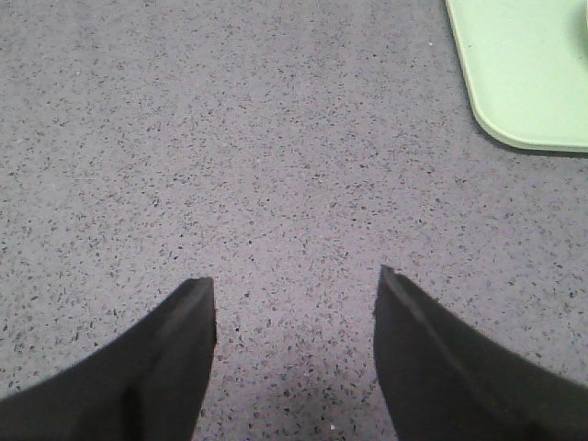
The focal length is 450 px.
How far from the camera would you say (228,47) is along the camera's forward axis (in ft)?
1.203

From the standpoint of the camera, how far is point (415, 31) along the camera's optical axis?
1.272 ft

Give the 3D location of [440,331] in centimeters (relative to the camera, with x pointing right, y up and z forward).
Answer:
(2.8, -2.5, 8.6)

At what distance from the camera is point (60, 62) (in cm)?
35.0

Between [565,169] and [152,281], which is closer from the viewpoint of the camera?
[152,281]

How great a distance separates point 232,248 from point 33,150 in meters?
0.154

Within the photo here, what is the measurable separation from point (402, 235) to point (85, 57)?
27.6cm

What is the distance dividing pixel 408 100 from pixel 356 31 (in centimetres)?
8.9

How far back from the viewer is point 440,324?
0.292 ft

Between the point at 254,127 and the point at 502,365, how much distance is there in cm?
26.2

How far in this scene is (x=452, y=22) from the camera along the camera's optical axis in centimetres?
38.2

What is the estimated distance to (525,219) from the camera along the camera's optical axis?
11.10 inches

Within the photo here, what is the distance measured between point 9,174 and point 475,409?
0.306 m

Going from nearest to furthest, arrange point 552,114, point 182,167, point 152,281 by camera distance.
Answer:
point 152,281
point 182,167
point 552,114

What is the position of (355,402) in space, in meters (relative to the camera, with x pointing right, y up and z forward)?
(0.029, -0.097, 0.217)

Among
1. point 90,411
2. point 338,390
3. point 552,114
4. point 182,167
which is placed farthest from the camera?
point 552,114

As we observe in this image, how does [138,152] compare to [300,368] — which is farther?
[138,152]

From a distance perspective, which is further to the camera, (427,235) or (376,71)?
(376,71)

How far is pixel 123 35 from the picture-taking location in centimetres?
37.1

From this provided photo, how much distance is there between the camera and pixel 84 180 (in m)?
0.287

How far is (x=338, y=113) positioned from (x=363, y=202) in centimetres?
7.9

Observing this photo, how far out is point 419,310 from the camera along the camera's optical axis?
3.77 inches

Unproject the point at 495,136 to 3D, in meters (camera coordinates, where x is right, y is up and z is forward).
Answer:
(0.137, 0.043, 0.310)
